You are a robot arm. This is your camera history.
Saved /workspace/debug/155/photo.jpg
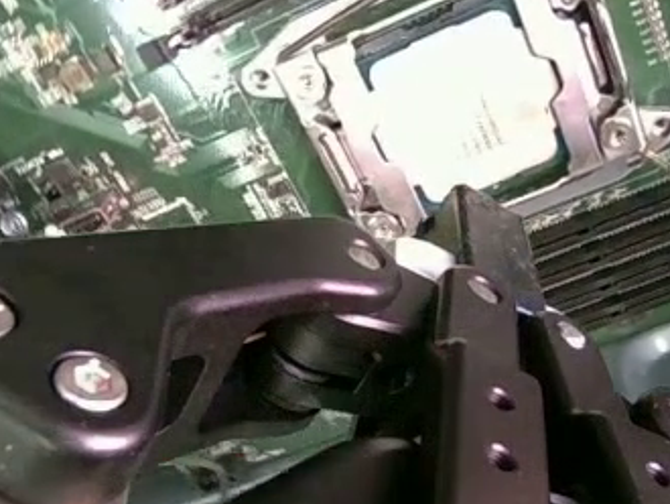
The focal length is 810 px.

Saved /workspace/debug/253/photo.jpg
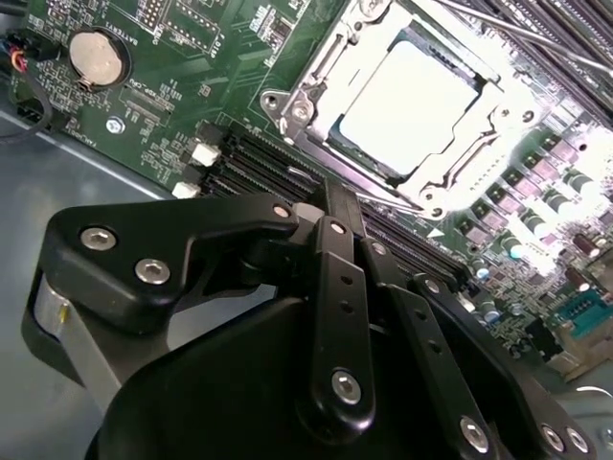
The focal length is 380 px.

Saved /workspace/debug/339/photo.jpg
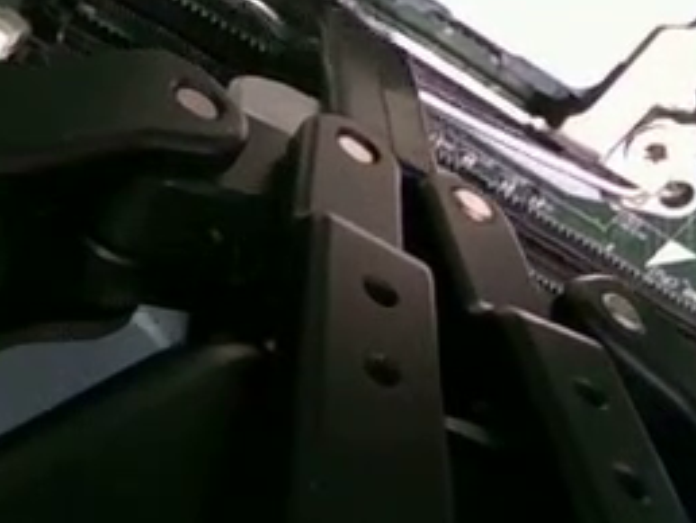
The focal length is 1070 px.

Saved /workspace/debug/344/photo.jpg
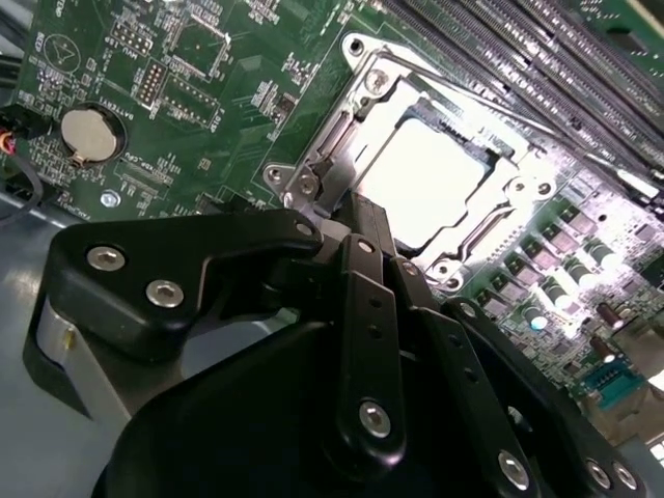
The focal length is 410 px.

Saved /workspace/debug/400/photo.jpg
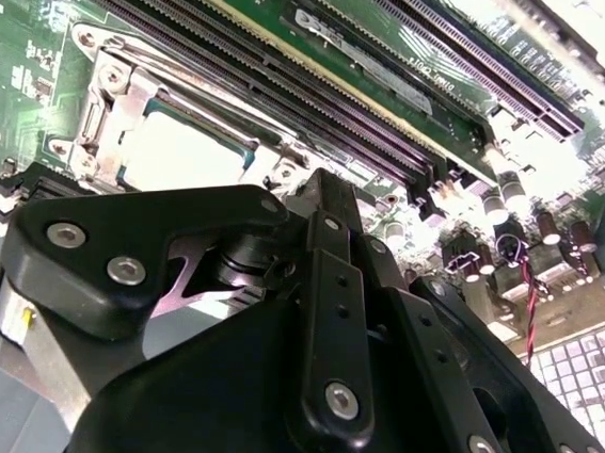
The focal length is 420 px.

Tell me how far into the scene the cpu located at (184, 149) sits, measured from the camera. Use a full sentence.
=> Along the camera's viewing axis, the cpu located at (184, 149) is 159 mm out.
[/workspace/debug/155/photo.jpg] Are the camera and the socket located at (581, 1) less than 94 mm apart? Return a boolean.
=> False
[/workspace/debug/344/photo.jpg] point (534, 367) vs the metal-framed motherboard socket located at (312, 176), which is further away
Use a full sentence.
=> Between point (534, 367) and the metal-framed motherboard socket located at (312, 176), the greater distance from the camera belongs to the metal-framed motherboard socket located at (312, 176).
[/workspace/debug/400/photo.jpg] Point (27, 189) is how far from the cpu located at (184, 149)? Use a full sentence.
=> The segment joining the cpu located at (184, 149) and point (27, 189) has a length of 75 mm.
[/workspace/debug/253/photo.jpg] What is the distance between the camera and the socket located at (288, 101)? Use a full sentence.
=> The range from the camera to the socket located at (288, 101) is 157 mm.
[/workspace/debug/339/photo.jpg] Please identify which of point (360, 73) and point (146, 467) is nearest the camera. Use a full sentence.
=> Of point (360, 73) and point (146, 467), the lower depth value goes to point (146, 467).
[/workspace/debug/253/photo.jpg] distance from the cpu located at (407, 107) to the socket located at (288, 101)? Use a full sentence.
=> From the cpu located at (407, 107) to the socket located at (288, 101) it is 49 mm.
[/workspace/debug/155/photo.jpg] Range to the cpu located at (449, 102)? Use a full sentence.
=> The distance from the camera to the cpu located at (449, 102) comes out to 210 mm.
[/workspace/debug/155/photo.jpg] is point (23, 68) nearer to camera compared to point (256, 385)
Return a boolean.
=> False
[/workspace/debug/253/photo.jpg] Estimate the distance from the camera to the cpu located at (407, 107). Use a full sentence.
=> From the lens, the cpu located at (407, 107) is about 154 mm away.
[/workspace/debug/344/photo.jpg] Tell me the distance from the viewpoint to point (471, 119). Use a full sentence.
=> As far as I can tell, point (471, 119) is 153 mm from the camera.
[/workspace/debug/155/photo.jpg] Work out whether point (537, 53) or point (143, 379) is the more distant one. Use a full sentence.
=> Of point (537, 53) and point (143, 379), the camera is farther from point (537, 53).
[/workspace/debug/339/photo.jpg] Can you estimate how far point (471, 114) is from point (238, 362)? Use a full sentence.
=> The distance separating point (238, 362) and point (471, 114) is roughly 85 mm.
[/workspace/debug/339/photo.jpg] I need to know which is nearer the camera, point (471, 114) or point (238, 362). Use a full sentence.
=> For point (471, 114) versus point (238, 362), closer to the camera is point (238, 362).
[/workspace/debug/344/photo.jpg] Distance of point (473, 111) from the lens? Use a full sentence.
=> Along the camera's viewing axis, point (473, 111) is 152 mm out.
